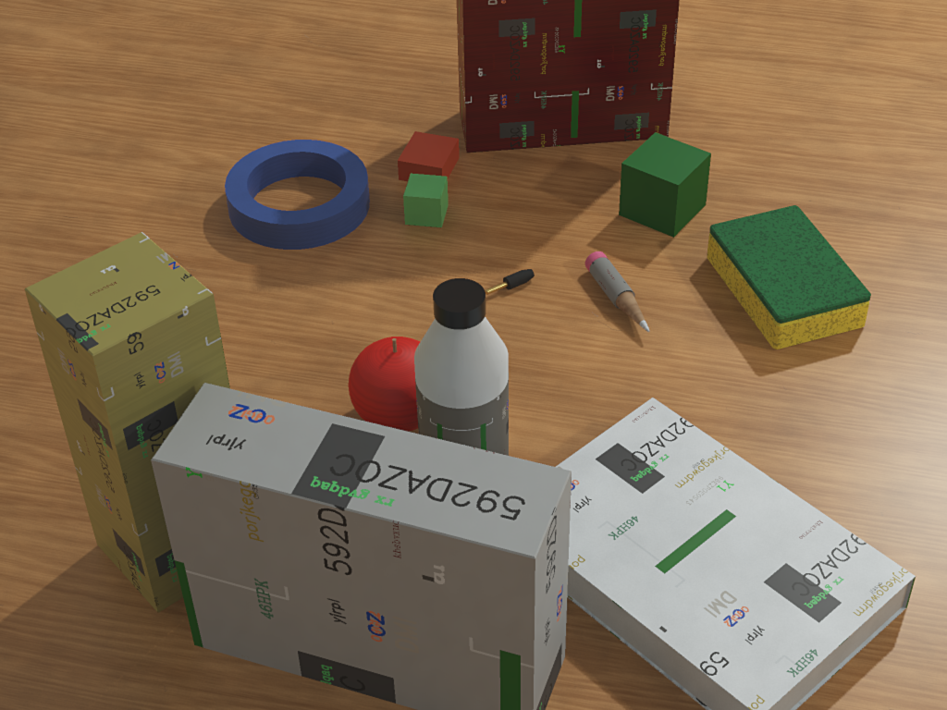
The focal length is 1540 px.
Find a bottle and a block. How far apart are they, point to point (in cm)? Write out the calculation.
Bottle: at (462, 372), depth: about 88.0 cm
Block: at (664, 184), depth: about 113.1 cm
Difference across the image: about 20.0 cm
Depth difference = 113.1 - 88.0 = 25.1 cm
Distance = sqrt(difference across the image^2 + depth difference^2) = sqrt(20.0^2 + 25.1^2) = 32.1 cm
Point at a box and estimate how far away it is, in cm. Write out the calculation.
Location: (367, 553)
Opposite edges: (162, 510), (566, 607)
Span in pixels = sqrt((566 - 162)^2 + (607 - 510)^2) = 415 px
Real span: about 22.1 cm
Distance = focal length * real span / span in pixels = 1540 * 22.1 / 415 = 82.0 cm
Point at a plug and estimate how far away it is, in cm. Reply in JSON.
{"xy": [512, 280], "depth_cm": 110.9}
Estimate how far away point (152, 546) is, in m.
0.870
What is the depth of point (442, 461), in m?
0.776
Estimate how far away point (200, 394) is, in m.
0.815
